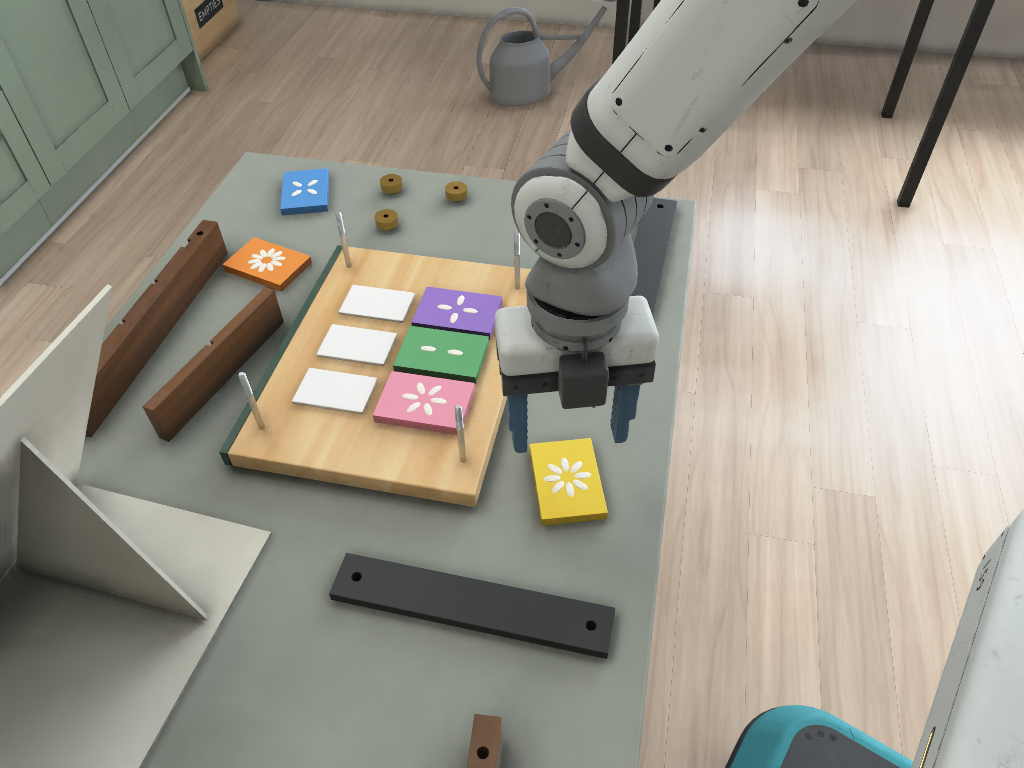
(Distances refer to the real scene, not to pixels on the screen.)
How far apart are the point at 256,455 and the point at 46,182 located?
6.282 feet

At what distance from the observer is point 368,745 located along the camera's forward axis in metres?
0.565

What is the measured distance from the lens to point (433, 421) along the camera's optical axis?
722 mm

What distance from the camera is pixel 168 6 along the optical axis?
2601mm

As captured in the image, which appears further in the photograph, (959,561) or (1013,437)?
(1013,437)

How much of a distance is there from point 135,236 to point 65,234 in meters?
0.207

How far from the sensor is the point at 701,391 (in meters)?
1.881

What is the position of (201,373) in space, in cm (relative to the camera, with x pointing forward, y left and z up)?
(76.3, 29.2, 1.0)

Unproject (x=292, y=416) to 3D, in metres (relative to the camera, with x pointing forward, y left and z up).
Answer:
(0.741, 0.201, -0.030)

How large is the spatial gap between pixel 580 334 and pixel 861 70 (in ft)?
9.465

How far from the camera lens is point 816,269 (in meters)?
2.170

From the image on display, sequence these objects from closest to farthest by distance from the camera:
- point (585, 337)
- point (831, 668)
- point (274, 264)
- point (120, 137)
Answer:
point (585, 337)
point (274, 264)
point (831, 668)
point (120, 137)

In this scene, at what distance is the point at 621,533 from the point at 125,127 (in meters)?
2.501

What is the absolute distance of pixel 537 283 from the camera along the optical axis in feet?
1.708

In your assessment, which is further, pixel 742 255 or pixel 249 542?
pixel 742 255

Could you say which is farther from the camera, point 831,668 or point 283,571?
point 831,668

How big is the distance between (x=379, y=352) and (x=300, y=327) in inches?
3.73

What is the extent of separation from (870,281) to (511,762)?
191.3 centimetres

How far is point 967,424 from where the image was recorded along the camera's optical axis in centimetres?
180.2

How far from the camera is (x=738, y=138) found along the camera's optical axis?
2.617 metres

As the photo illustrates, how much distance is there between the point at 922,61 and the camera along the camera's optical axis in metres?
2.951

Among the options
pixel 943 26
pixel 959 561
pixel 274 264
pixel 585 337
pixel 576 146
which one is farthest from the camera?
pixel 943 26

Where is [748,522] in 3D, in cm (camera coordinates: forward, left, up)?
(163.9, -47.8, -28.0)
